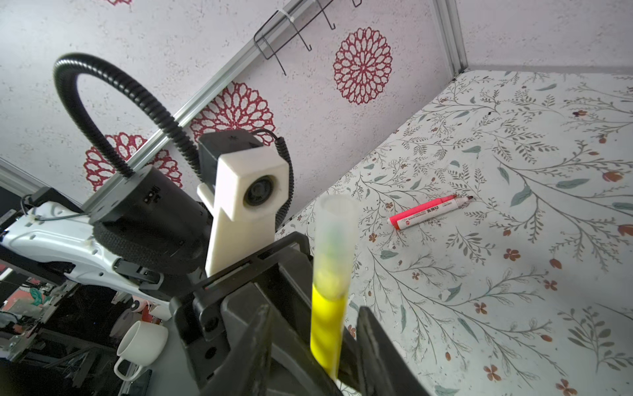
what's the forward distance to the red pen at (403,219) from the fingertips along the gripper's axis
27.9 centimeters.

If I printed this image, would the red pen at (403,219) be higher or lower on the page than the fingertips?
Higher.

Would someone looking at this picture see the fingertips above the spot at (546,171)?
No.

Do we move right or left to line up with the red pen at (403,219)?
Right.

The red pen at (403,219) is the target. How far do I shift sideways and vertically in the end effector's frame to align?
16.7 centimeters to the right and 13.6 centimeters down.

